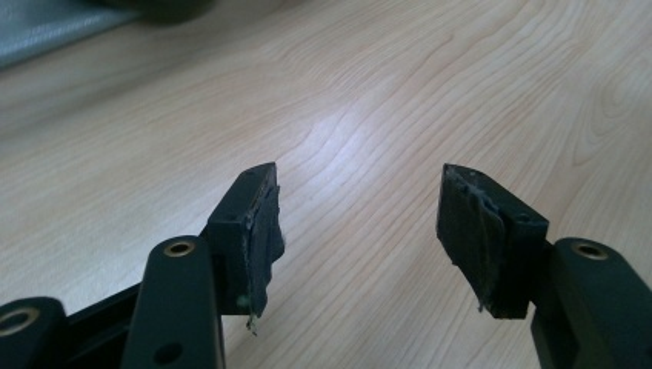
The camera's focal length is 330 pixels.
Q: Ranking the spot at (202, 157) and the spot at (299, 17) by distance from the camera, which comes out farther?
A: the spot at (299, 17)
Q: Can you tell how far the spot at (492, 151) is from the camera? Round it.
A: 22 centimetres
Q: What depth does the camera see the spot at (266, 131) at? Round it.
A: 18 centimetres
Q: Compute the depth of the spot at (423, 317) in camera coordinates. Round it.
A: 16 centimetres
